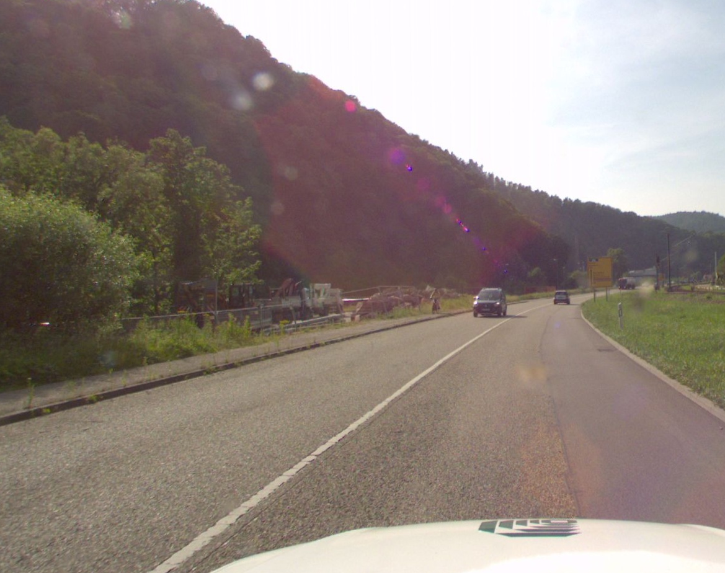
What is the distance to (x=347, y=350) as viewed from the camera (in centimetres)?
1734

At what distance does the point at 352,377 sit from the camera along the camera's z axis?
11.7m

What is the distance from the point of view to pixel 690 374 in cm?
866

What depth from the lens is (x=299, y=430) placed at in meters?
7.35

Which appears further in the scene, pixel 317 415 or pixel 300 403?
pixel 300 403

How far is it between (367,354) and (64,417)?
823cm

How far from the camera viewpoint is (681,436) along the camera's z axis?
18.8ft

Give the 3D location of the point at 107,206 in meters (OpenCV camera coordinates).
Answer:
(-12.27, -4.01, 35.37)

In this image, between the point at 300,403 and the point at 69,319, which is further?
the point at 69,319

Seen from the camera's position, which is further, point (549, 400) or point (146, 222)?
point (146, 222)

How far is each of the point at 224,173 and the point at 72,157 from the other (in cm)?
1942

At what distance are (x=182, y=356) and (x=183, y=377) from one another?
3071 millimetres

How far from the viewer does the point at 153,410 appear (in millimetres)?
9128

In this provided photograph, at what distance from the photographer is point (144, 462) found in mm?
6287

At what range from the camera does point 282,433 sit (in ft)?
23.8

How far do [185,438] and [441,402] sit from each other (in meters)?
3.37

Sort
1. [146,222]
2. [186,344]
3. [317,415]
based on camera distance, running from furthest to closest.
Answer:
[146,222], [186,344], [317,415]

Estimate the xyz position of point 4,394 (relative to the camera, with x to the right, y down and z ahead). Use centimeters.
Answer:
(-500, 158, 1056)

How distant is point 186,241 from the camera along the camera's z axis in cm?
5255

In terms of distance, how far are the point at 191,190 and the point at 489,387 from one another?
46.8 metres

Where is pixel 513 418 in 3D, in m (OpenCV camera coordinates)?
(1.91, 1.64, 7.28)

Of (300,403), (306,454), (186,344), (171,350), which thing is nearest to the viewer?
(306,454)

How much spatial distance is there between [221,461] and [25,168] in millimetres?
28290
